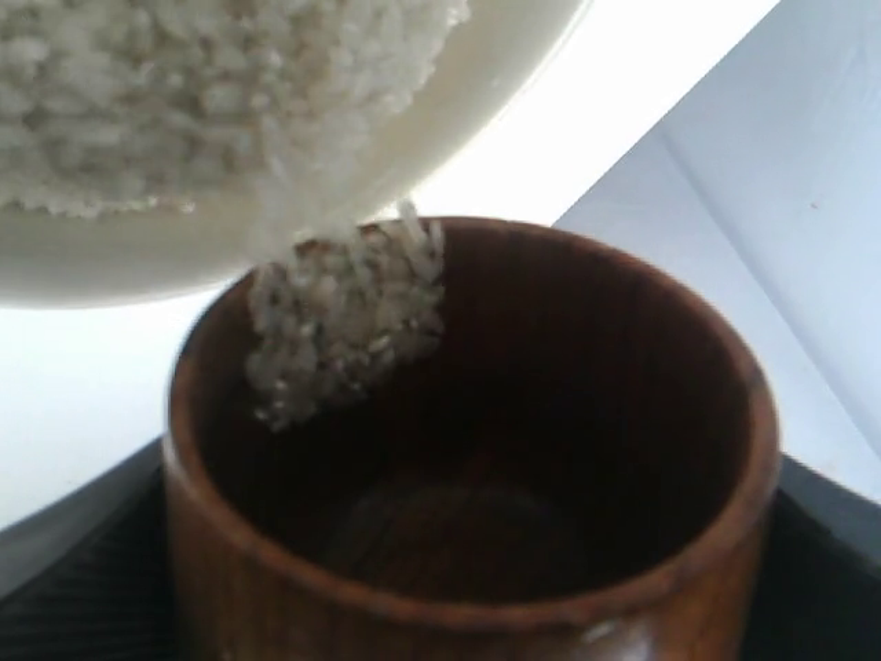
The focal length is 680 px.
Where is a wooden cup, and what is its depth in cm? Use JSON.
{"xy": [468, 455], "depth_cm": 12.3}
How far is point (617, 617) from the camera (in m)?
0.06
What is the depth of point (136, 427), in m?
0.32
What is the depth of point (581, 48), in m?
0.25
